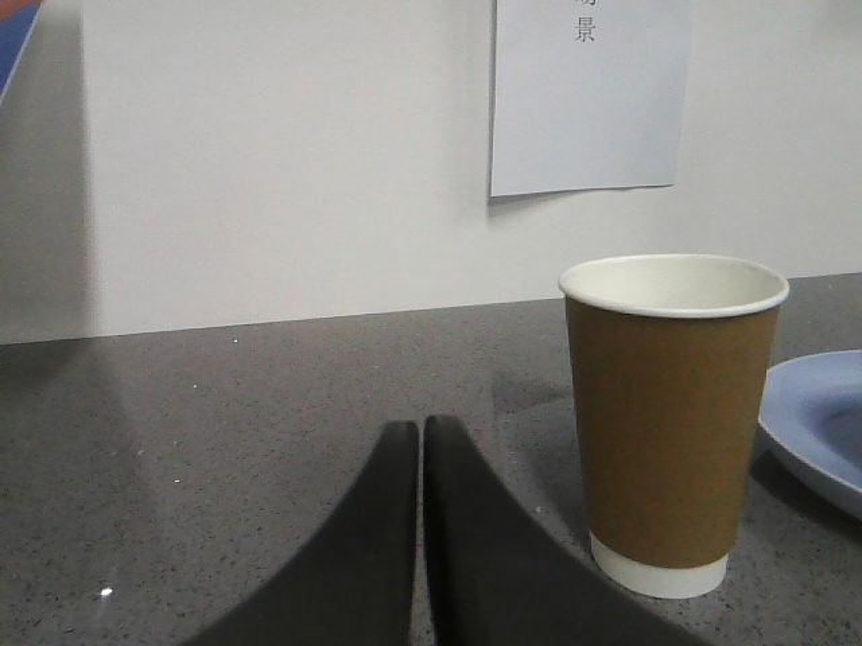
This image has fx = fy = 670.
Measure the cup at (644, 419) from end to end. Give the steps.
Physical size ≈ 14.8 cm
Opposite edges: (611, 576), (680, 255)
Apparent size = √((680 - 611)² + (576 - 255)²) = 328 px
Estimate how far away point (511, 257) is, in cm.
69.2
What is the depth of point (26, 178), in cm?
60.2
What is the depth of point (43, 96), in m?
0.586
